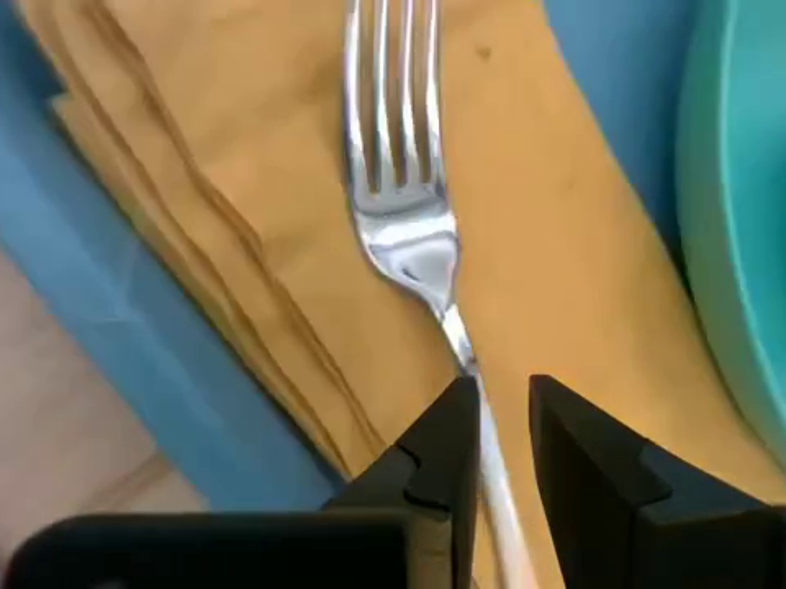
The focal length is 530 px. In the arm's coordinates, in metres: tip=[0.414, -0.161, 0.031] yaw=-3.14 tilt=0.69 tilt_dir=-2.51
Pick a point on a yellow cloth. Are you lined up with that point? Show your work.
Yellow cloth: pixel (200, 112)
Spot straight below the gripper: (432, 381)
Gap right in the image ~ -0.054 m
Gap up in the image ~ 0.056 m
Image right, in the arm's axes = (cos(yaw), sin(yaw)) = (cos(-3.14), sin(-3.14)) = (-1.000, -0.002)
Image up, in the arm's axes = (-sin(yaw), cos(yaw)) = (0.002, -1.000)
Move = gap right * image right + gap up * image up = -0.054 * (-1.000, -0.002) + 0.056 * (0.002, -1.000) = (0.054, -0.056) m
Target = tip + move = (0.414, -0.161) + (0.054, -0.056) = (0.468, -0.217) m
Distance to move = sqrt(0.054**2 + (-0.056)**2) = 0.078 m
Lined up (within 0.02 m)? 0.078 >= 0.02, so no
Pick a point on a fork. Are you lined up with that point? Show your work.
Fork: pixel (400, 210)
Spot straight below the gripper: (432, 381)
Gap right in the image ~ -0.010 m
Gap up in the image ~ 0.041 m
Image right, in the arm's axes = (cos(yaw), sin(yaw)) = (cos(-3.14), sin(-3.14)) = (-1.000, -0.002)
Image up, in the arm's axes = (-sin(yaw), cos(yaw)) = (0.002, -1.000)
Move = gap right * image right + gap up * image up = -0.010 * (-1.000, -0.002) + 0.041 * (0.002, -1.000) = (0.010, -0.041) m
Target = tip + move = (0.414, -0.161) + (0.010, -0.041) = (0.424, -0.202) m
Distance to move = sqrt(0.010**2 + (-0.041)**2) = 0.042 m
Lined up (within 0.02 m)? 0.042 >= 0.02, so no
